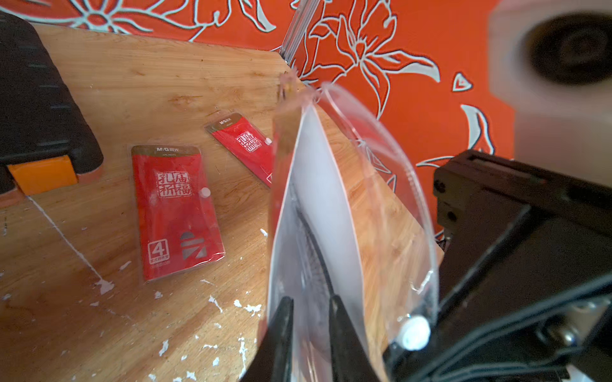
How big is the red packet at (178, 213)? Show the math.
Physical span ≈ 16.1 cm
Edge pixels: (171, 145), (184, 269)
Span in the image = √((184 - 171)² + (269 - 145)²) = 125 px
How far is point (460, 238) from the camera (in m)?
0.093
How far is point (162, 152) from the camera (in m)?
0.286
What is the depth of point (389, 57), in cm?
54.8
